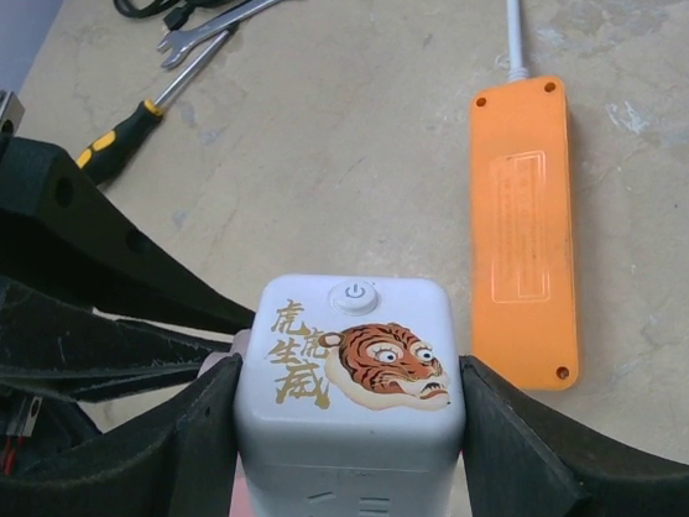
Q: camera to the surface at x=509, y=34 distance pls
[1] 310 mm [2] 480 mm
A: [1]
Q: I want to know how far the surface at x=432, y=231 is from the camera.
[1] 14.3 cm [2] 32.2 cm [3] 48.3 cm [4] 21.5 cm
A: [2]
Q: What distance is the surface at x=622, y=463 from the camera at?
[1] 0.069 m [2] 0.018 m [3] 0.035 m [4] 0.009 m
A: [1]
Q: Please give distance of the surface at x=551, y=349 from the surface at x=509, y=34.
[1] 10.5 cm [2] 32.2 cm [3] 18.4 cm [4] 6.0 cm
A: [3]
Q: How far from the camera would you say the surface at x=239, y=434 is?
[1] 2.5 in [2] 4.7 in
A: [2]
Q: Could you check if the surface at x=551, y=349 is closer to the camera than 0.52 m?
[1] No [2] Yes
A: [2]
